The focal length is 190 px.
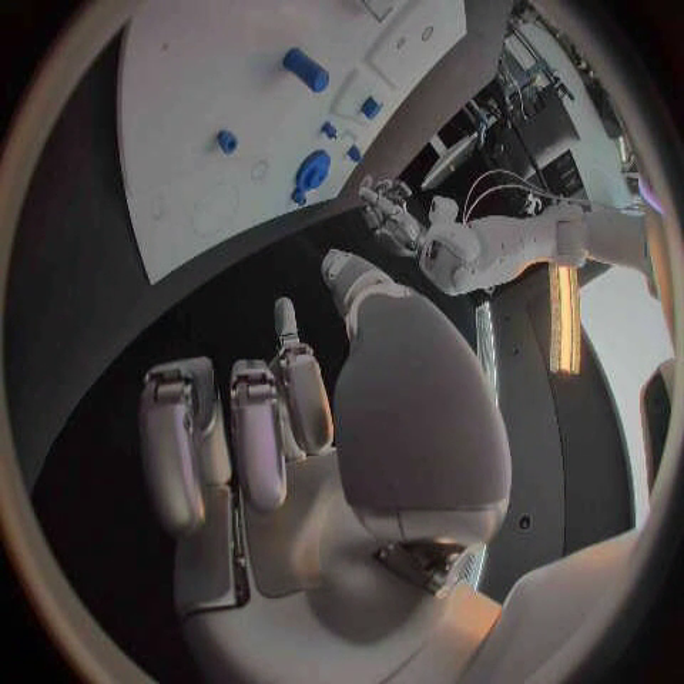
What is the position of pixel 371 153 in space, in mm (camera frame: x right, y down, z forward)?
(78, -333, 343)

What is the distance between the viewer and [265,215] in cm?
26.5

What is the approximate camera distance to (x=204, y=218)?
16.9 cm

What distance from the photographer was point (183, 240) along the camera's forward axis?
0.162 m

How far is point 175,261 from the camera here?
0.174 m

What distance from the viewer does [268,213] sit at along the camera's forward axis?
0.868 ft

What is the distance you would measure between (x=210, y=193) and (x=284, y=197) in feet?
0.452

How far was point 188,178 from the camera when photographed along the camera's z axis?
116 mm

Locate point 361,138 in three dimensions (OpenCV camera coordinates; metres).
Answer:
(0.044, -0.284, 0.264)

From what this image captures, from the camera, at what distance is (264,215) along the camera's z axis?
0.859 ft

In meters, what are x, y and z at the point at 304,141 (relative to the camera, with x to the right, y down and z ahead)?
(-0.040, -0.202, 0.191)

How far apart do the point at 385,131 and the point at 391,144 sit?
3.20 inches

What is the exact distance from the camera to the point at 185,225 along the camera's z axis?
152 mm

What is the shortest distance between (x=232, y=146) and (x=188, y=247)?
122mm

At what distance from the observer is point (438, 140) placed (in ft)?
3.358
